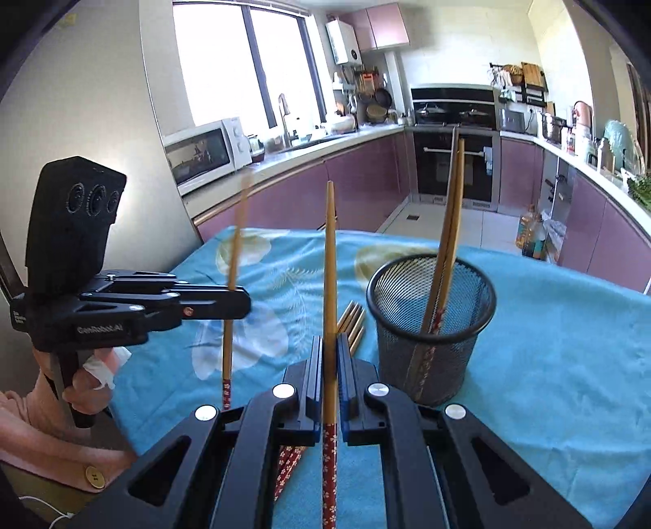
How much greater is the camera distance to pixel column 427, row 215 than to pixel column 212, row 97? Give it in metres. Subtracting the depth of pixel column 212, row 97 from that of pixel column 427, row 215 gives 0.93 m.
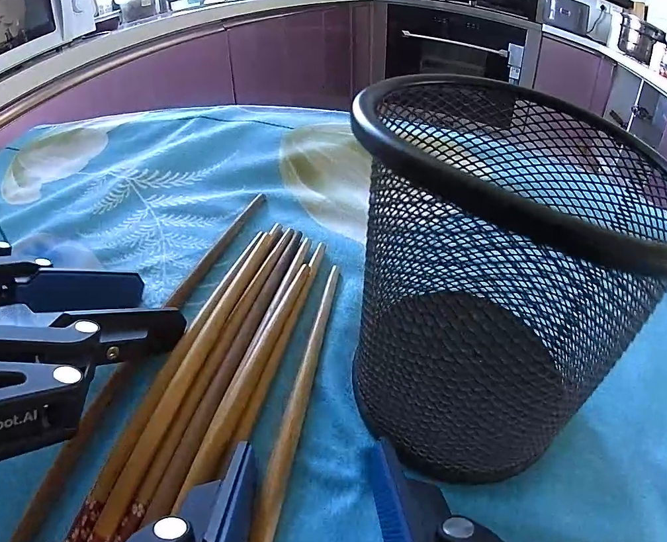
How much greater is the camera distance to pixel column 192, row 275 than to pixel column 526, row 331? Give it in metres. Subtracting the depth of pixel column 526, row 331 from that of pixel column 192, row 275 gives 0.10 m.
